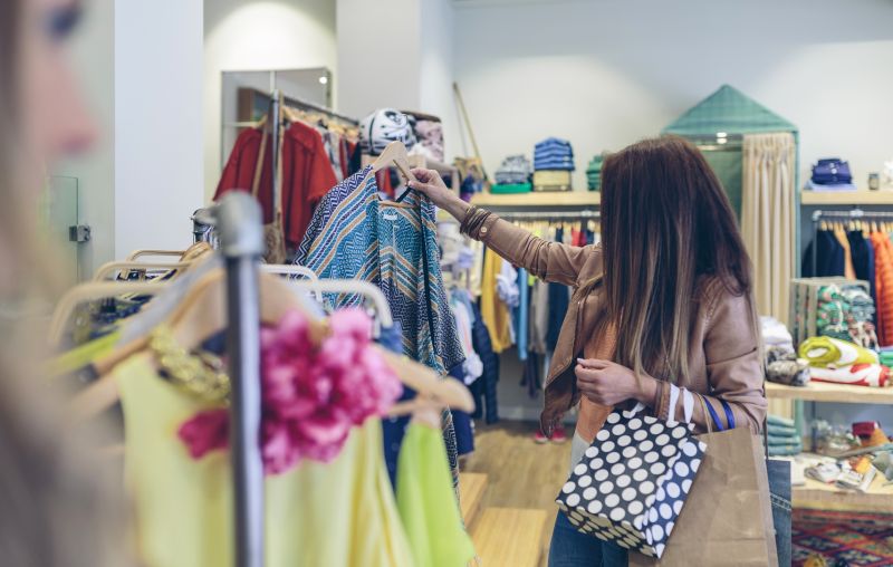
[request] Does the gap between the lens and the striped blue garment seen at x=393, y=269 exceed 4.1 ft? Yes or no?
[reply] yes
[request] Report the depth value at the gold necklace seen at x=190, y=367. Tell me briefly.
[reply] That's 3.9 ft.
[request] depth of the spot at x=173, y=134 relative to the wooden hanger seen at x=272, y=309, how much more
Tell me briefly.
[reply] It's 3.5 ft farther away.
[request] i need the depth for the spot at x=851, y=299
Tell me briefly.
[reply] Approximately 10.3 ft.
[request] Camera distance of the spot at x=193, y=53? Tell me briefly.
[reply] I'd estimate 7.8 ft.
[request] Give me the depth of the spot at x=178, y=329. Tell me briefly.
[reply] 4.0 ft, roughly.
